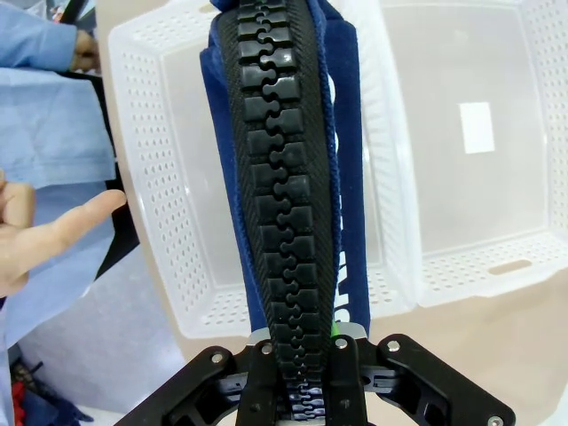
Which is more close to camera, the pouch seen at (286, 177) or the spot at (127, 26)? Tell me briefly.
It's the pouch seen at (286, 177).
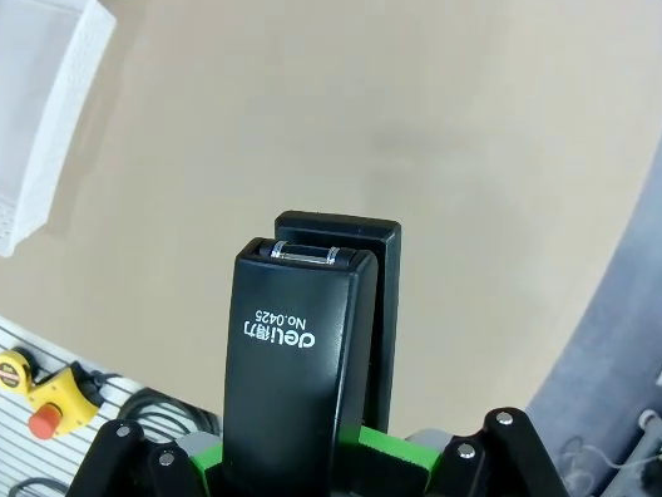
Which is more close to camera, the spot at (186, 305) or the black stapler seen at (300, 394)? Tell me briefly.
It's the black stapler seen at (300, 394).
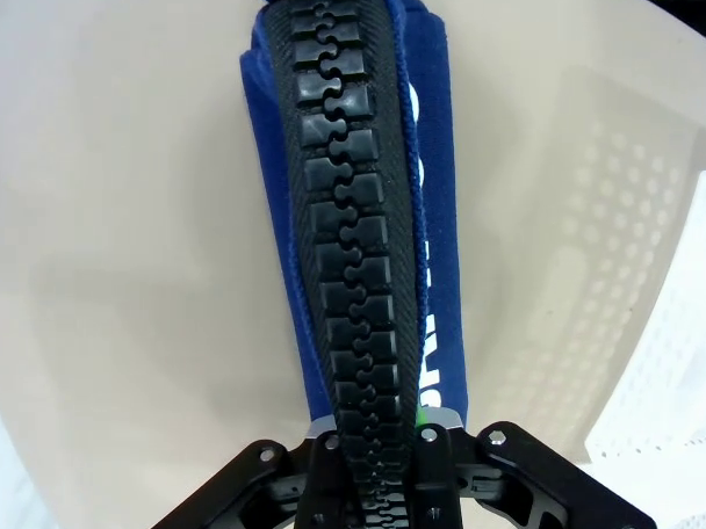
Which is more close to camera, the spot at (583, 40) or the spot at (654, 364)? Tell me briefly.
It's the spot at (583, 40).
